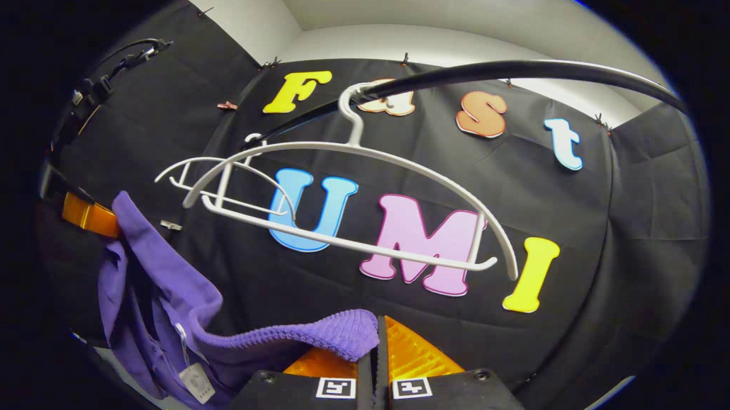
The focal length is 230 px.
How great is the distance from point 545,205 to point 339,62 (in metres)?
1.131

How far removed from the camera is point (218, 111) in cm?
89.1

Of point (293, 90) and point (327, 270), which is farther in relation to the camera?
point (293, 90)

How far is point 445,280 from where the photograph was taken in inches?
24.98

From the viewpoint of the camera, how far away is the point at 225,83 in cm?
90.0

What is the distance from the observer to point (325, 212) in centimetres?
75.9

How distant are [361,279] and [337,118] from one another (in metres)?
0.671

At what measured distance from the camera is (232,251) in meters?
0.819

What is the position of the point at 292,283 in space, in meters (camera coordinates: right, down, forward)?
(-0.266, 0.319, 0.748)

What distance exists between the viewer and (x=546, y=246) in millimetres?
586

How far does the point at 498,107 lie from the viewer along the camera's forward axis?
2.349ft

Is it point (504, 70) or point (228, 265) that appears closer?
point (504, 70)

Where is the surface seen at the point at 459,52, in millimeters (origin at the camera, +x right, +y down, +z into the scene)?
(508, -977, 909)

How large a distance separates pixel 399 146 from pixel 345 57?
0.713 m

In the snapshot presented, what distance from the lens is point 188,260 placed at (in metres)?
0.823

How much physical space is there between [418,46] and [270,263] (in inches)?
54.92

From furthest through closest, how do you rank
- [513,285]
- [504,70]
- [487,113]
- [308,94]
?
[308,94] → [487,113] → [513,285] → [504,70]

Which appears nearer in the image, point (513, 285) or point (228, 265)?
point (513, 285)

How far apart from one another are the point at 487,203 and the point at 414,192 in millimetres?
245

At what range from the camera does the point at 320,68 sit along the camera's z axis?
914 mm

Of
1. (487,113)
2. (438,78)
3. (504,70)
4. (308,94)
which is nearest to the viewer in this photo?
(504,70)

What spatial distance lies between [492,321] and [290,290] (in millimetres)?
719

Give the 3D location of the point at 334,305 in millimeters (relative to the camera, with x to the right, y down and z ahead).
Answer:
(-105, 386, 699)
